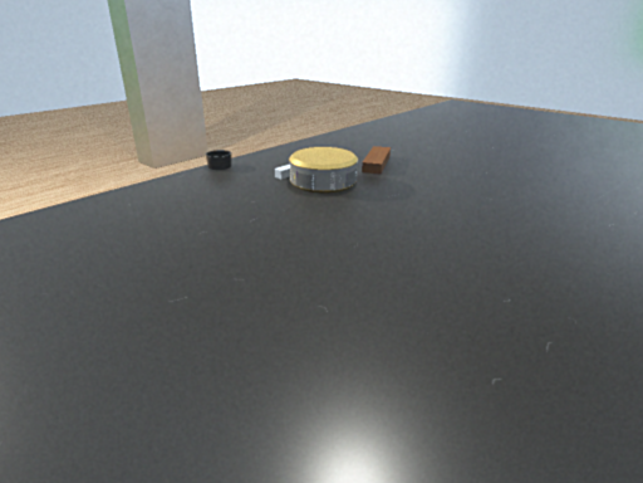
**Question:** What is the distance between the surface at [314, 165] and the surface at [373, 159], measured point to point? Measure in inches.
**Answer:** 4.9 in

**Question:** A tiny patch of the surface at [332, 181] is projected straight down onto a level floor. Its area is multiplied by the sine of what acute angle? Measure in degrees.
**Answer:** 0 deg

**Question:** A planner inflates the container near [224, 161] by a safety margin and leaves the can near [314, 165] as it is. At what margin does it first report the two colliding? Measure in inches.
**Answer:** 3.9 in

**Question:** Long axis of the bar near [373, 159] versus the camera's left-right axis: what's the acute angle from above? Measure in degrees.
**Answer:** 74 deg

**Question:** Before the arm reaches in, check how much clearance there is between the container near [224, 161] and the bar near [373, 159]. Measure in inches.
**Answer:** 7.2 in

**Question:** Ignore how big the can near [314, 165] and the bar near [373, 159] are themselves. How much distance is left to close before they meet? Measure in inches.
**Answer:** 0.9 in

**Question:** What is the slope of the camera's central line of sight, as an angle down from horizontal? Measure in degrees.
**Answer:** 27 deg

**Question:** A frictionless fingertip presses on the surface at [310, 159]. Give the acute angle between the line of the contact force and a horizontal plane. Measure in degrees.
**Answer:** 88 deg

